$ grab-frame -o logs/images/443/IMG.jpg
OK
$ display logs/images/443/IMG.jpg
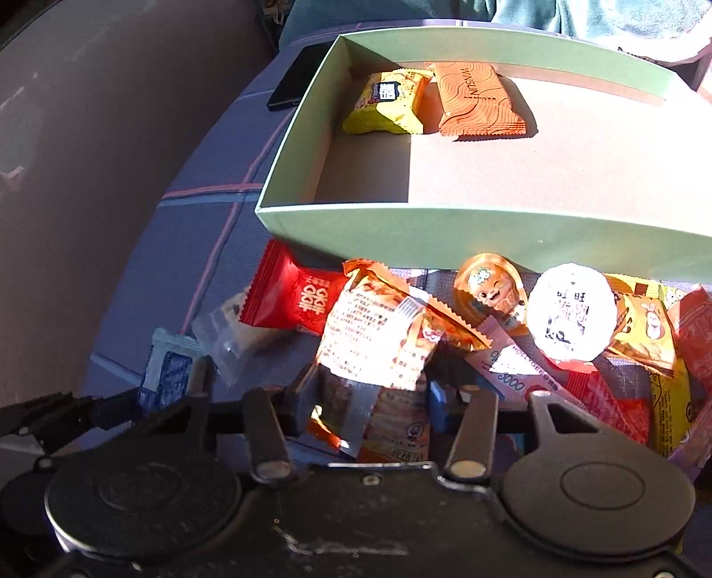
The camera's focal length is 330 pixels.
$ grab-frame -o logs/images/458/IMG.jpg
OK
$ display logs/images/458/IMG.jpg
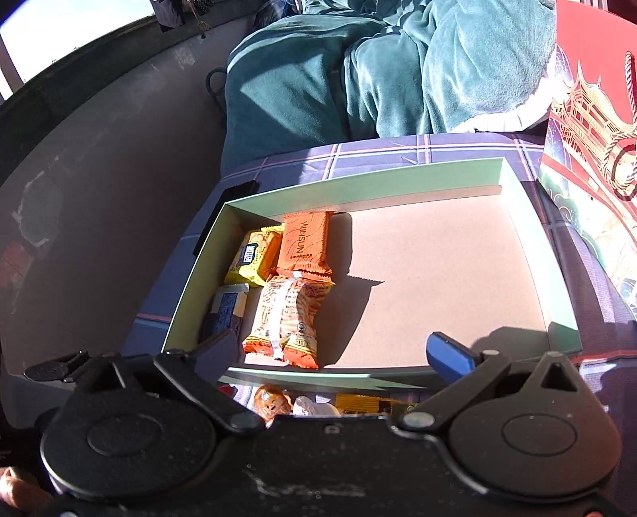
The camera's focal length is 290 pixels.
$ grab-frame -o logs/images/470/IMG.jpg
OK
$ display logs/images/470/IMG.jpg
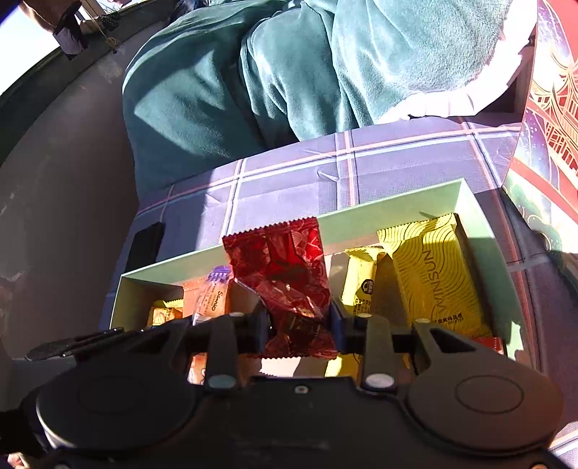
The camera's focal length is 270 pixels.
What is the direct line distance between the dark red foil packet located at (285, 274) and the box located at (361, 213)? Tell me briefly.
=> That's roughly 10 centimetres.
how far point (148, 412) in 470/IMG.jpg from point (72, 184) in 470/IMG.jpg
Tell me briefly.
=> About 108 centimetres, straight-line.
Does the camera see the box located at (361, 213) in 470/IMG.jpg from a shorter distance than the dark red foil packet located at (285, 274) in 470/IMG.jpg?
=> nope
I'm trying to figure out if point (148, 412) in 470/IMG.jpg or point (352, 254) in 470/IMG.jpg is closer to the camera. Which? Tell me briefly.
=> That's point (148, 412) in 470/IMG.jpg.
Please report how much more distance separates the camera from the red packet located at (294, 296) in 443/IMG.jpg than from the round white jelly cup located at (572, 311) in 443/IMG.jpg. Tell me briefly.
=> It's 3 centimetres farther away.
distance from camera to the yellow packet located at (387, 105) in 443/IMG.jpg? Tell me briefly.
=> Maybe 23 centimetres.
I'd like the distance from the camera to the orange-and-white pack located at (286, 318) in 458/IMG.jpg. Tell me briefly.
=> It's roughly 27 centimetres from the lens.
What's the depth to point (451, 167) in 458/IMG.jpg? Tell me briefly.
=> About 32 centimetres from the camera.
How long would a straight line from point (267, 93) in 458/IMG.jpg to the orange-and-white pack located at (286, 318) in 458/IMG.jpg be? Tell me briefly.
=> Around 50 centimetres.
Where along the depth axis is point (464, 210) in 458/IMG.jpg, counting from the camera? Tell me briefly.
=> Depth: 33 centimetres.
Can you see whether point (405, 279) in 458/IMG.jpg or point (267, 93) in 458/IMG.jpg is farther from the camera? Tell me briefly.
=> Point (267, 93) in 458/IMG.jpg, I'd say.
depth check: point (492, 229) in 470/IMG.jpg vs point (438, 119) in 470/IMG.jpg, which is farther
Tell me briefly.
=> I think point (438, 119) in 470/IMG.jpg.
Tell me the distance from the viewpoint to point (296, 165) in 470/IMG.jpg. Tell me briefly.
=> Maybe 34 centimetres.
